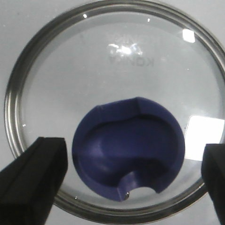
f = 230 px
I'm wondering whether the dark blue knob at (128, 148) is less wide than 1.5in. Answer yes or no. No.
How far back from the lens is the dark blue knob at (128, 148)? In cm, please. 12.2cm.
